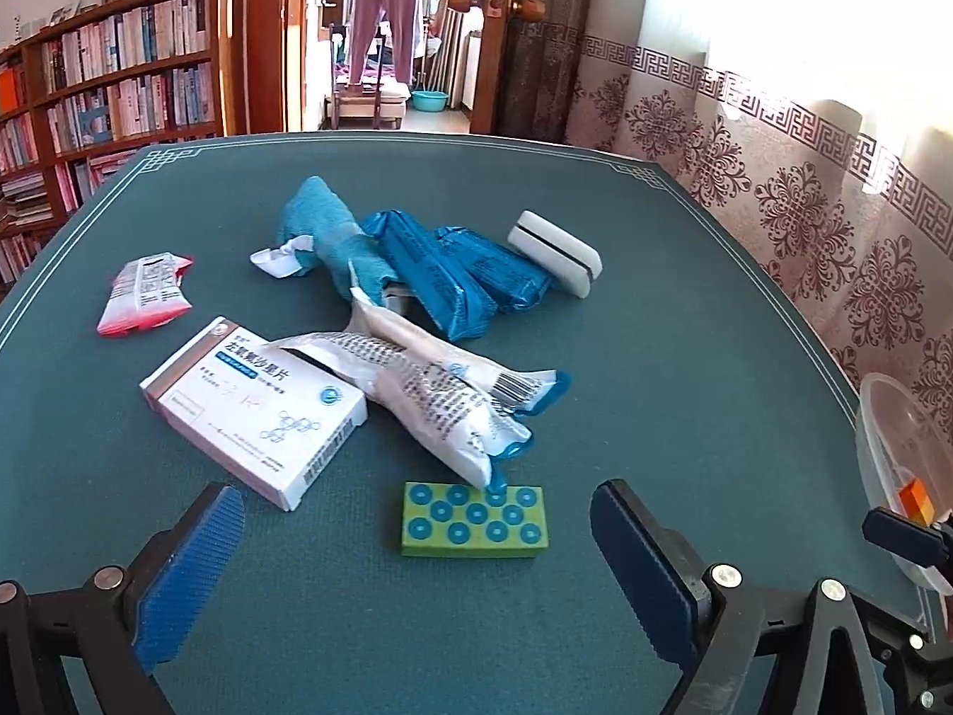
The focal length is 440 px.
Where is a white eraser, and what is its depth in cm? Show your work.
Location: (555, 251)
Endpoints: (513, 225), (595, 280)
Apparent size = √((595 - 513)² + (280 - 225)²) = 99 px
Real size ≈ 6.6 cm
Distance = focal length · real size / apparent size = 440 · 6.6 / 99 = 29.3 cm
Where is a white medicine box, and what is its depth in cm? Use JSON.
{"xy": [255, 410], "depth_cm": 18.6}
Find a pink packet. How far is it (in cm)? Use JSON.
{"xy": [146, 294], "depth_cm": 22.9}
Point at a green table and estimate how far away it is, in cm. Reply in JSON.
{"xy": [700, 372], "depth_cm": 25.7}
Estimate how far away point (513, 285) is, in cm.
26.7
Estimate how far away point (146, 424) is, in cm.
19.5
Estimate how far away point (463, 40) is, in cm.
347.9
